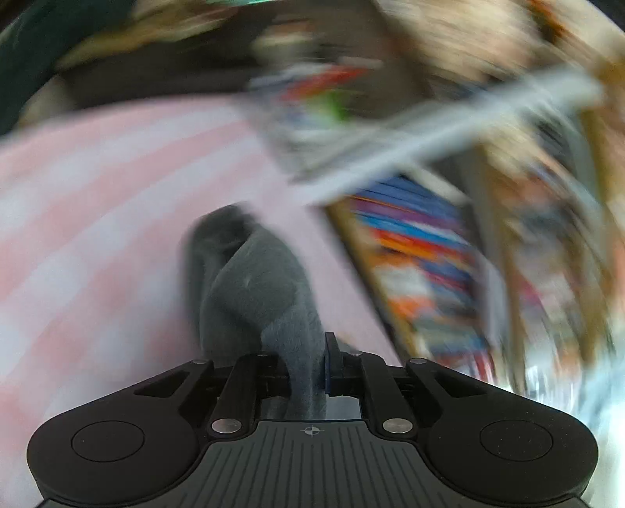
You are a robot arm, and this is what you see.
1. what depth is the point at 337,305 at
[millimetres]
438 millimetres
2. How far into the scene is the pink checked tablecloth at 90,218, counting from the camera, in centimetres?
14.1 centimetres
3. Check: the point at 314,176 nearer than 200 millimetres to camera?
no
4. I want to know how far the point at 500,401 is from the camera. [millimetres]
61 millimetres
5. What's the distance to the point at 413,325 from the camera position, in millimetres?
695 millimetres
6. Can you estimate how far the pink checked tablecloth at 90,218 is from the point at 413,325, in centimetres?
69.8 centimetres
